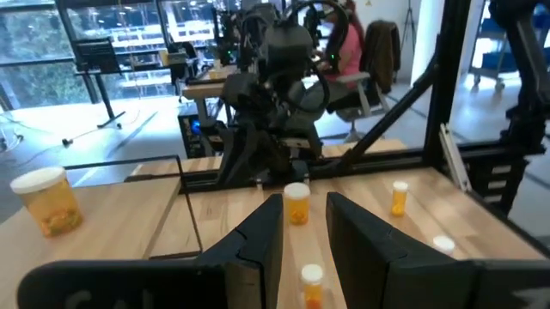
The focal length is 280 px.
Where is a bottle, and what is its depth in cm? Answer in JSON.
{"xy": [400, 184], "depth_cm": 50.3}
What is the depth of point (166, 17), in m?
3.683
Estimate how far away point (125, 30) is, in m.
3.694
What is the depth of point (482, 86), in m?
4.107
